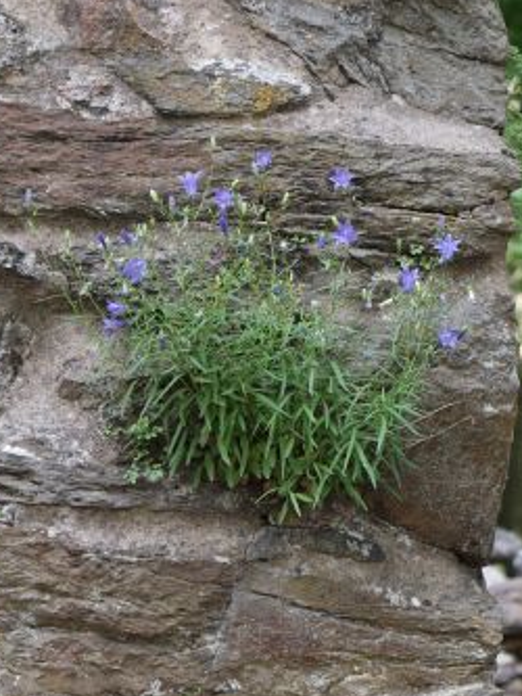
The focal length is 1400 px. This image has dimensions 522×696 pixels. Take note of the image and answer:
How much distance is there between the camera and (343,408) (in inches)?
92.1

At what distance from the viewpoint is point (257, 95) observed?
8.12 feet

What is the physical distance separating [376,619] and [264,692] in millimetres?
226

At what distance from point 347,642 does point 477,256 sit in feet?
2.35

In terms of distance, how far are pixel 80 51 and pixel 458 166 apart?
2.29 ft

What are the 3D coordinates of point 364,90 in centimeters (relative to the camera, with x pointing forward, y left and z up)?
(256, -19, 47)

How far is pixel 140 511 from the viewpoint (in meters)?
2.33

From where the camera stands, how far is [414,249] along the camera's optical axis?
94.2 inches

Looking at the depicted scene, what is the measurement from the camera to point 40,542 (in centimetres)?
228

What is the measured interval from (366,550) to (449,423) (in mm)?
269

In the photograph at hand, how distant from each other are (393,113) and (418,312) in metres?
0.40

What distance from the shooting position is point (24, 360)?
2389mm

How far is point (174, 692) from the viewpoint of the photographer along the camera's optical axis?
2.31 meters

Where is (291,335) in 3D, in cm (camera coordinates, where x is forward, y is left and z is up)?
(231, -5, 2)

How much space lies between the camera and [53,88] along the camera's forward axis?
7.96 ft

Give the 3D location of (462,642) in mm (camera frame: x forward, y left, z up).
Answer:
(2437, -351, -513)

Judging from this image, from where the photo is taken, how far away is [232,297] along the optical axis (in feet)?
7.62

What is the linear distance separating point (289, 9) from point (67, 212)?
22.3 inches
